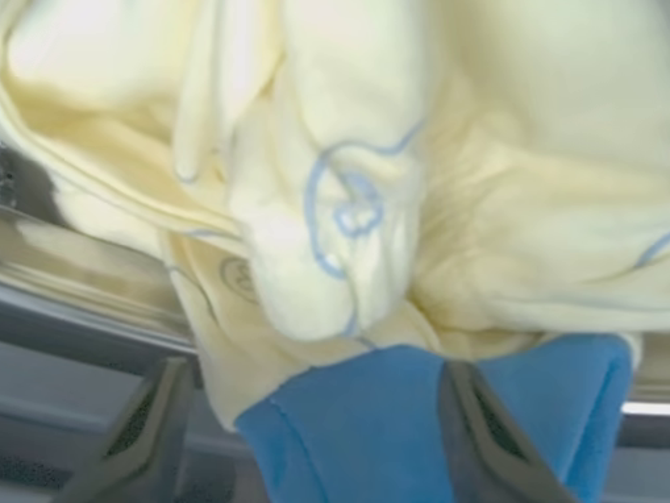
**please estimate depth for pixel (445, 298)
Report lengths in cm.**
The camera sees pixel (445, 298) at a depth of 14.6 cm.

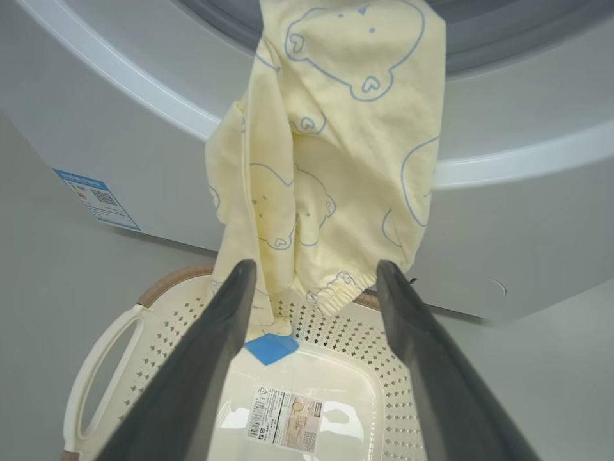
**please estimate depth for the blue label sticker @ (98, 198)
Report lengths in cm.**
The camera sees the blue label sticker @ (98, 198) at a depth of 37.8 cm.

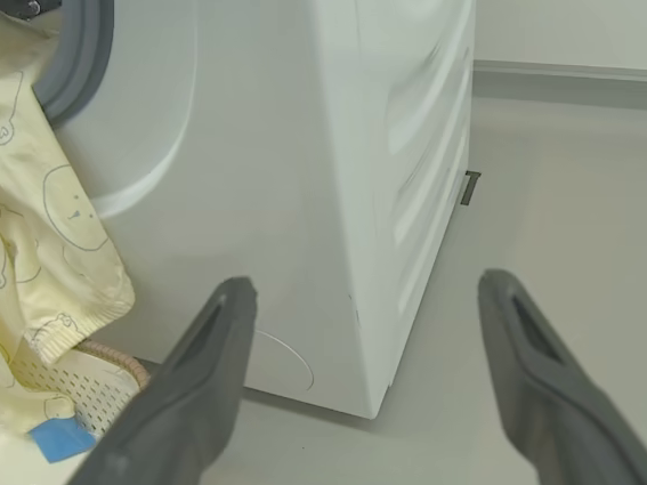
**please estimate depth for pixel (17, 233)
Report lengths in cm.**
The camera sees pixel (17, 233) at a depth of 48.4 cm.

